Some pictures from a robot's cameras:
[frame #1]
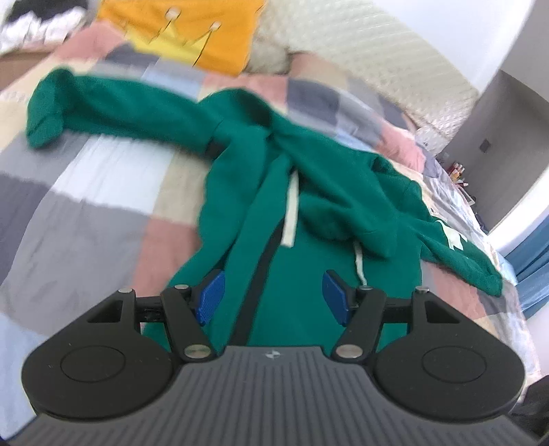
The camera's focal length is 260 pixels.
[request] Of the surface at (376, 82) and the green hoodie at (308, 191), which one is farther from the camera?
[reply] surface at (376, 82)
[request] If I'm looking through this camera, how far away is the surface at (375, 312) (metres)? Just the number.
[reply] 0.080
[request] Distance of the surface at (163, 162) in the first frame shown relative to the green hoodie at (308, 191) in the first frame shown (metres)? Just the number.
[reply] 0.237
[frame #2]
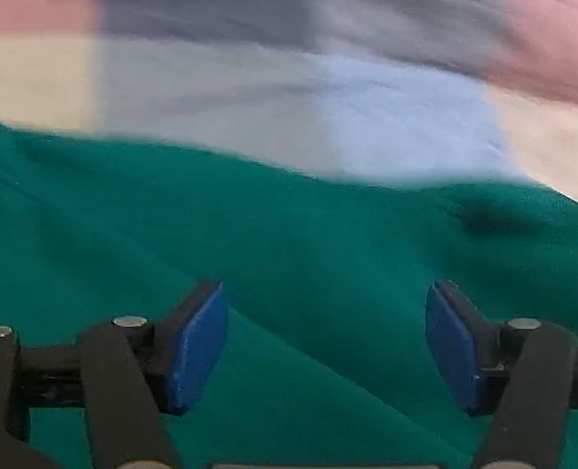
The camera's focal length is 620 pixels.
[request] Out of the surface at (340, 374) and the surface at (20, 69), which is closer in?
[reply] surface at (340, 374)
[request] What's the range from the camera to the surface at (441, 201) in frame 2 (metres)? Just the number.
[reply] 0.311
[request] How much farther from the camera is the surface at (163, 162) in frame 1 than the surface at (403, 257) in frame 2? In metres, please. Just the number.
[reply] 0.099
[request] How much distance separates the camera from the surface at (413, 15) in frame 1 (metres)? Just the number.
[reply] 0.785
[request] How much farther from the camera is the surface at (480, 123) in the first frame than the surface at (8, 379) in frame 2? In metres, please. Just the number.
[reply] 1.033
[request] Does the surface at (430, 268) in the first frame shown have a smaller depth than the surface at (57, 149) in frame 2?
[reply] No
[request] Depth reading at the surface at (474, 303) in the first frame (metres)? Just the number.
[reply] 0.499
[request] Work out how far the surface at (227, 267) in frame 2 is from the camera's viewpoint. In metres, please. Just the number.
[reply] 0.262
